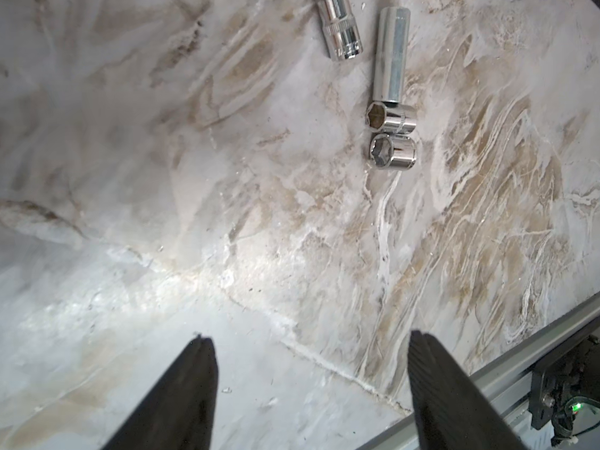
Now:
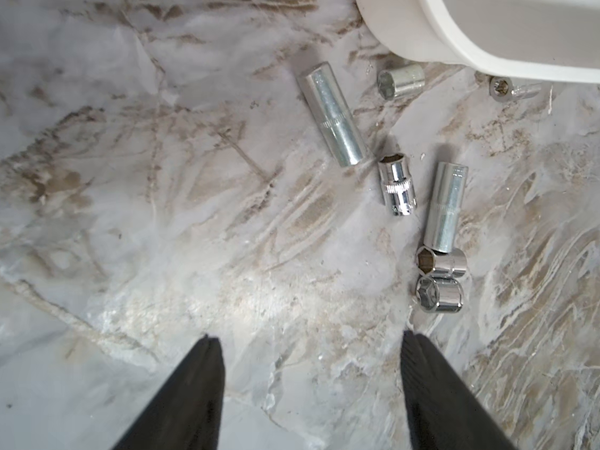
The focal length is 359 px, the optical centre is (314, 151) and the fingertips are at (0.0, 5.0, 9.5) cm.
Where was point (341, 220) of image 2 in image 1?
[284, 72]
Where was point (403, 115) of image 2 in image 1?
out of view
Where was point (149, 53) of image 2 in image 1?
out of view
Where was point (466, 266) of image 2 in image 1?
[416, 125]
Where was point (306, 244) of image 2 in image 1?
[248, 98]
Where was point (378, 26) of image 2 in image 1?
out of view
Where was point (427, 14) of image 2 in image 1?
out of view
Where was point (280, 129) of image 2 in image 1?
out of view
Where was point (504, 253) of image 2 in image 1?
[449, 117]
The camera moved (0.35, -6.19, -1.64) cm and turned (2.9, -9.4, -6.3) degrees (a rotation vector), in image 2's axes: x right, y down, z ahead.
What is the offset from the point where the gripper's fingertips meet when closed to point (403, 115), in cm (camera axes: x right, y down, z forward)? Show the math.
In image 1: out of view, so can't triangulate
Depth ≈ 20.0 cm
Right of the camera ≈ 5.0 cm
Down from the camera ≈ -1.8 cm
Offset = (right, down, depth) - fingertips = (5.0, -1.8, 20.0) - (0.0, 5.0, 9.5) = (5.0, -6.8, 10.5) cm
Between the fingers? no
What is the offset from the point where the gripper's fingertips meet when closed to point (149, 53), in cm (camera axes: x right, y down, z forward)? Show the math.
In image 1: out of view, so can't triangulate
Depth ≈ 14.8 cm
Right of the camera ≈ -6.8 cm
Down from the camera ≈ -3.8 cm
Offset = (right, down, depth) - fingertips = (-6.8, -3.8, 14.8) - (0.0, 5.0, 9.5) = (-6.8, -8.8, 5.3) cm
Between the fingers? no
